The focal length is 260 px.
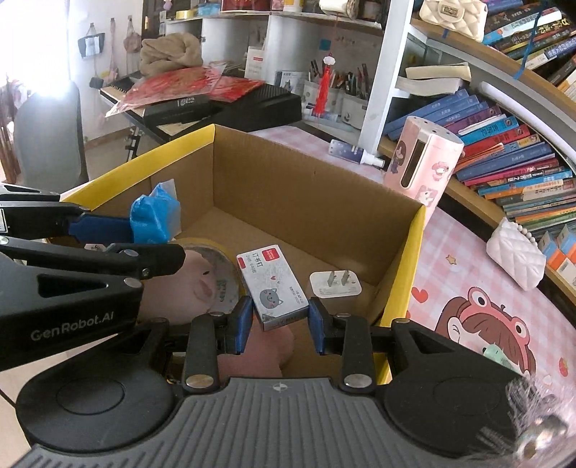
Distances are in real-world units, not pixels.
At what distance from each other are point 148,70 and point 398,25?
2.981ft

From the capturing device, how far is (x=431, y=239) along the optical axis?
1.207 ft

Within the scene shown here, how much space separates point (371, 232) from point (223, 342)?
195 millimetres

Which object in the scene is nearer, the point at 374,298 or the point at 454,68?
the point at 374,298

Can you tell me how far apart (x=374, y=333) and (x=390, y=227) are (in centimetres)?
16.7

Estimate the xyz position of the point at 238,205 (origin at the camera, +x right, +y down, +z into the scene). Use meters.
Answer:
(-0.048, -0.042, 0.324)

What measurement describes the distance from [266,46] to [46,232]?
78.8 cm

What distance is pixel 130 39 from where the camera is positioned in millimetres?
1582

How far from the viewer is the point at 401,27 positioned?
0.334 meters

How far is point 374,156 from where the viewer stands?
499mm

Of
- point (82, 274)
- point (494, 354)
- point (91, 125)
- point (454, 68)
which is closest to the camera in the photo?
point (82, 274)

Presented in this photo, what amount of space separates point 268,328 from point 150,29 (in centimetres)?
248.6

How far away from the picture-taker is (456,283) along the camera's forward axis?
12.10 inches

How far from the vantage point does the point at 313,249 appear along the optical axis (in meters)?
0.300

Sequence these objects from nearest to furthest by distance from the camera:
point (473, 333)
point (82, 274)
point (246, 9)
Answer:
1. point (82, 274)
2. point (473, 333)
3. point (246, 9)

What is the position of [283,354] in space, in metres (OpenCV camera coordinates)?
(0.004, 0.088, 0.194)

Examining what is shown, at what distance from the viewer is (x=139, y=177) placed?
0.213m

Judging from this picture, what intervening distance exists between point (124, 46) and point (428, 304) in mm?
2659

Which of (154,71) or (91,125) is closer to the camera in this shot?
(154,71)

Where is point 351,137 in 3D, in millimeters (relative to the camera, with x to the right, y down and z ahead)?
(185, -258, 629)

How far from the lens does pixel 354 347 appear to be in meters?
0.072

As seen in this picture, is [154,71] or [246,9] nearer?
[246,9]

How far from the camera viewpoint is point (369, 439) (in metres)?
0.038
